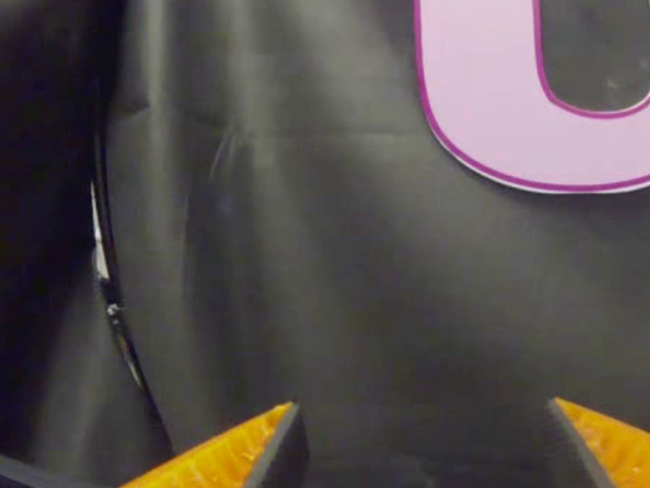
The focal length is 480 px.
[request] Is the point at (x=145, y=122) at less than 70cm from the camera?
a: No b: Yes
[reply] b
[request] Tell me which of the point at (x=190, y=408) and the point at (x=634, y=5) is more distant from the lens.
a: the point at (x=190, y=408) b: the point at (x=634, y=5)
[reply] a
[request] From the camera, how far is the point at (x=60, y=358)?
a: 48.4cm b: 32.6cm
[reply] b
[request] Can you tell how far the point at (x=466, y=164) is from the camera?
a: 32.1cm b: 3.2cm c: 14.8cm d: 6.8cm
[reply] a
